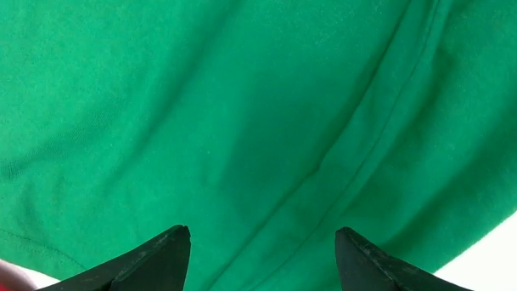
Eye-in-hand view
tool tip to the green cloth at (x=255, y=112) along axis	1.7 inches
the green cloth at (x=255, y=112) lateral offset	left 0.1 inches
